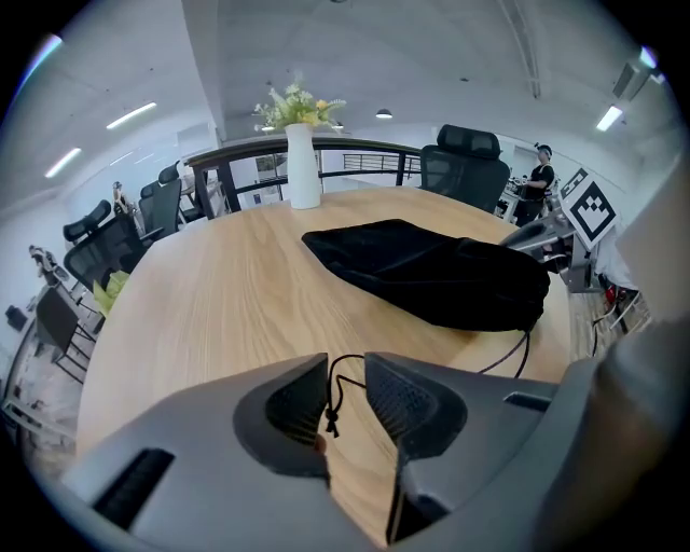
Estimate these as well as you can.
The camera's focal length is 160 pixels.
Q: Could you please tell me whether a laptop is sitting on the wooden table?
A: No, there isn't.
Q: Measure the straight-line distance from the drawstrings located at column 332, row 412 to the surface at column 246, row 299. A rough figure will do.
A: About 16 centimeters.
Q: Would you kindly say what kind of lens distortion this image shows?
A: Strong fisheye distortion with dark corners.
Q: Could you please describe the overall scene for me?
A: A gray gripper with dark fingertips reaches over a light wooden table, with a thin black cord between its jaws. A black fabric bag and a white vase of flowers are on the table. Behind it is a bright office-like room with dark chairs, a railing and a person standing on the right.
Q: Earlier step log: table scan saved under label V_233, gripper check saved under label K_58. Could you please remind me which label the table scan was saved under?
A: V_233
